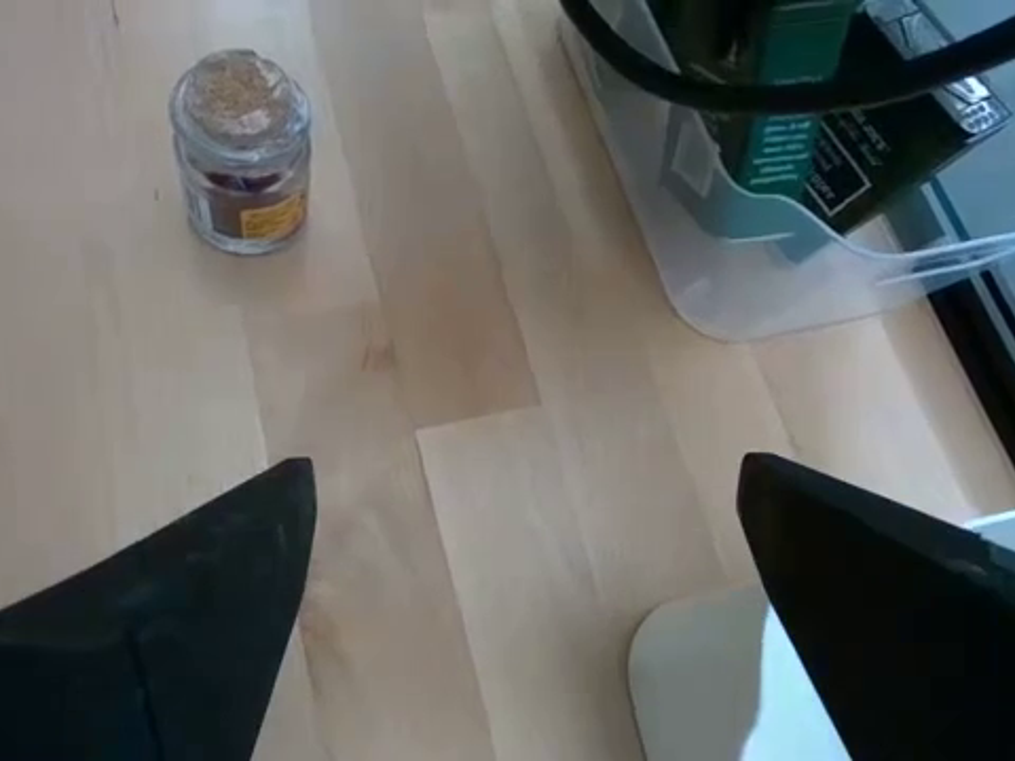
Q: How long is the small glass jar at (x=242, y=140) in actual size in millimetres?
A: 64 millimetres
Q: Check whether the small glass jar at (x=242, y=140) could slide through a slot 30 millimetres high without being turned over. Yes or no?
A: no
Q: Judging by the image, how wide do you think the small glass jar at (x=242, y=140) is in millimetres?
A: 38 millimetres
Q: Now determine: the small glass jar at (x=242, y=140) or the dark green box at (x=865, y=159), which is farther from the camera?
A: the dark green box
